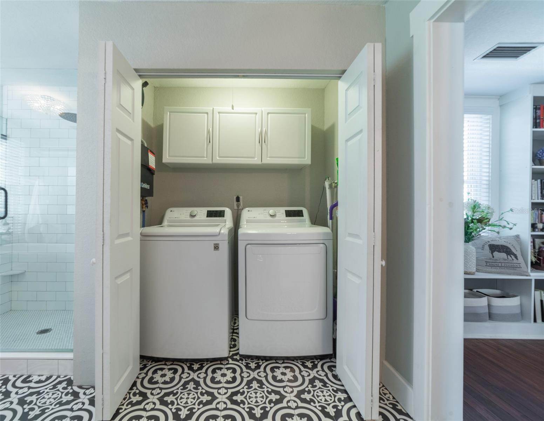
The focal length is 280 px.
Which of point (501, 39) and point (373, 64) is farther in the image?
point (501, 39)

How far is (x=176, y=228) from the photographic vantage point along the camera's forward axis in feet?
6.82

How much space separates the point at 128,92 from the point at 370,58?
135 cm

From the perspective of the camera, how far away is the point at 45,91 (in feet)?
7.20

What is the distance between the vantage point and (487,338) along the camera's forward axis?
8.15 ft

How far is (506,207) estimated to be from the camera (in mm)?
2867

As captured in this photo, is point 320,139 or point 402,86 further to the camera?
point 320,139

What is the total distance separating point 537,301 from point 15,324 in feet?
14.3

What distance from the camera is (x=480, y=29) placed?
194 cm

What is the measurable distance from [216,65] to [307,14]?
2.17ft

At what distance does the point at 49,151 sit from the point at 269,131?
1.78m

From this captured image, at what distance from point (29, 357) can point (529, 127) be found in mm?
4507

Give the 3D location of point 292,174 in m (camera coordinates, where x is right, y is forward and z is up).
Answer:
(0.22, 3.02, 0.39)

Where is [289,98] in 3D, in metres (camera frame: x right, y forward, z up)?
(0.19, 2.99, 1.20)

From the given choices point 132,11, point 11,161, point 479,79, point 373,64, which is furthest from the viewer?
point 479,79

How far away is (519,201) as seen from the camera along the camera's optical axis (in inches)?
108

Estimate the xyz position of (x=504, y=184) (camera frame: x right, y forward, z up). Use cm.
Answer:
(243, 291, 27)

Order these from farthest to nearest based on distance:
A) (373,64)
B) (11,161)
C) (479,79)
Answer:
(479,79), (11,161), (373,64)

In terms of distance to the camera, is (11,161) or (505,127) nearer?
(11,161)

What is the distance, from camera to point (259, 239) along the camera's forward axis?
2027mm

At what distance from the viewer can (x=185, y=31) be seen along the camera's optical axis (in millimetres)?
1744

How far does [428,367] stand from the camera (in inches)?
52.6

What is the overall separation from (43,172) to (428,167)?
8.62 ft
